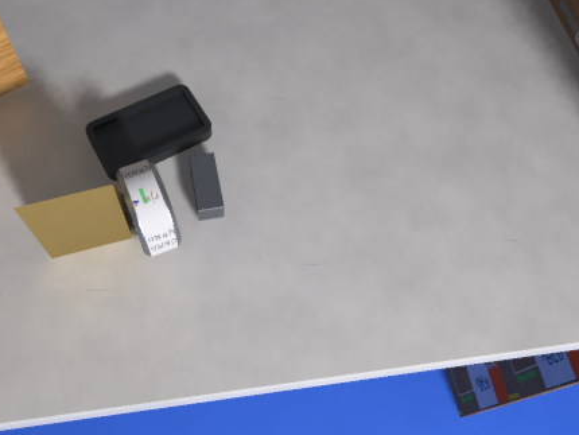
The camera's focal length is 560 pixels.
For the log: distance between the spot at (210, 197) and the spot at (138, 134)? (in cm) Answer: 12
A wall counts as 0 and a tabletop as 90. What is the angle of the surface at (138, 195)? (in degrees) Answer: 80
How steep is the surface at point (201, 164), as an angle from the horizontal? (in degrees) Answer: 0
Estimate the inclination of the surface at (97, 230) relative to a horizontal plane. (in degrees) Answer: 90
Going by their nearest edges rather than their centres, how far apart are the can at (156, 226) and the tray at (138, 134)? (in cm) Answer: 3
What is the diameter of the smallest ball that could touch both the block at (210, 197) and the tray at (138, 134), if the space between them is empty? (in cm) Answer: 2
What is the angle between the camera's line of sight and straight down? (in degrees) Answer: 26
